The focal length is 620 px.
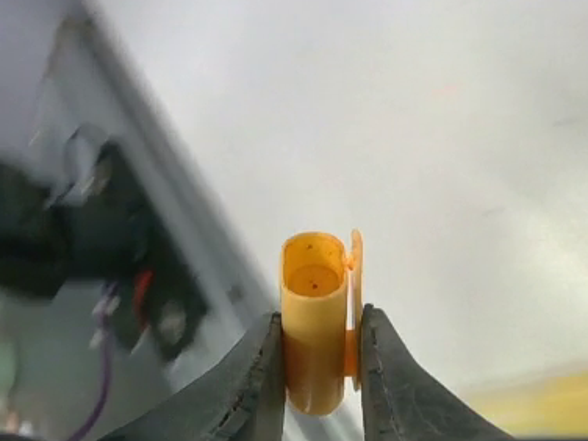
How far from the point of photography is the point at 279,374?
101 mm

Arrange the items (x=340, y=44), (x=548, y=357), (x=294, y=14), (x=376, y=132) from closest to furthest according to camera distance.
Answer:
(x=548, y=357) → (x=376, y=132) → (x=340, y=44) → (x=294, y=14)

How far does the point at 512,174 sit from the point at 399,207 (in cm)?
6.2

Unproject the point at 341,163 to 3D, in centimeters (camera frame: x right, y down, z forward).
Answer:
(2.5, -2.9, 32.1)

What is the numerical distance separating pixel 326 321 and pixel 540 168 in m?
0.14

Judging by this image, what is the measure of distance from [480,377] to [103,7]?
49.5 cm

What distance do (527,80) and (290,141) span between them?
154 millimetres

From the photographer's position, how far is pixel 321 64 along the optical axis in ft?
1.11

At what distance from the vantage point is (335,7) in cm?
32.9

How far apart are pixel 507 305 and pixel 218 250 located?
0.698ft

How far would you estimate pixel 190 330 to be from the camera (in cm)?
41.6

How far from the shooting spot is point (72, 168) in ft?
2.02

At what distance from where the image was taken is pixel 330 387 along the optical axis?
0.449 ft

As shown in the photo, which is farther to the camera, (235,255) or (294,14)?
(235,255)

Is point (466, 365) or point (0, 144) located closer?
point (466, 365)

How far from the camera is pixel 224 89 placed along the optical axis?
0.42 m

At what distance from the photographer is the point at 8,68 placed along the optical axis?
0.67m

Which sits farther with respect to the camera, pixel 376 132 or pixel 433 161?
pixel 376 132

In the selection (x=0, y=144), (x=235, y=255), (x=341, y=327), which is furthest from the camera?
(x=0, y=144)

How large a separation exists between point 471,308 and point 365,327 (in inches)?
5.62

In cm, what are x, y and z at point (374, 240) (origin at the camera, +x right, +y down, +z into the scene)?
(4.0, 1.0, 30.1)

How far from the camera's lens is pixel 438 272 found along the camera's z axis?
0.882 feet

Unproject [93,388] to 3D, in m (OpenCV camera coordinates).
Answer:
(-0.172, 0.145, 0.542)
